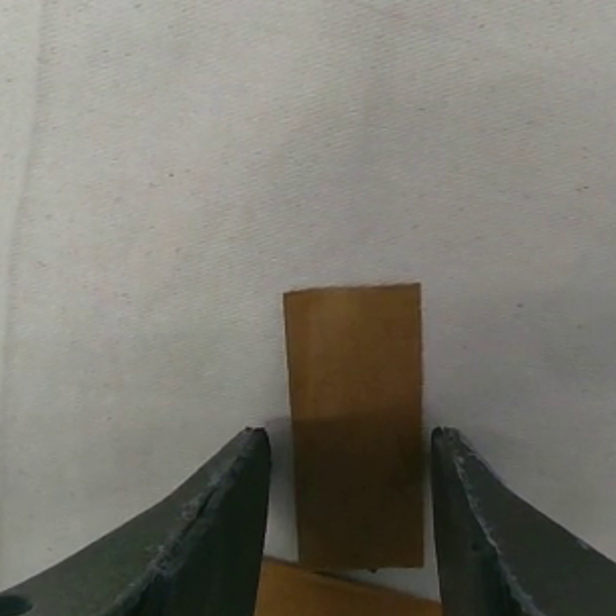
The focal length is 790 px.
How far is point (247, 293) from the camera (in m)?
0.143
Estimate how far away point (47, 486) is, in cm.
15.5
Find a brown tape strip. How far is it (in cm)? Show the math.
Location: (352, 338)
Endpoints: (292, 431), (421, 424)
Span in pixels = √((421 - 292)² + (431 - 424)²) = 129 px
True span ≈ 2.5 cm
Distance = focal length × true span / span in pixels = 790 × 2.5 / 129 = 15.3 cm
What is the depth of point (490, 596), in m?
0.080
